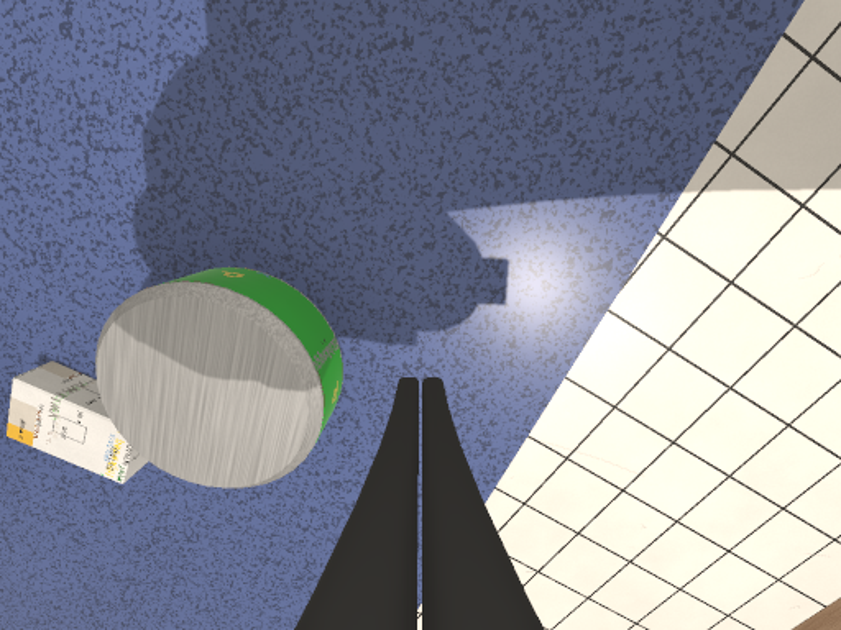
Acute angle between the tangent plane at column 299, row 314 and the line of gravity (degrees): 0
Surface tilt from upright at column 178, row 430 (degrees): 90
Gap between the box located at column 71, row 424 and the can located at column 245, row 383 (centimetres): 1.2
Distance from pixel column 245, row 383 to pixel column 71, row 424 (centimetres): 10.1
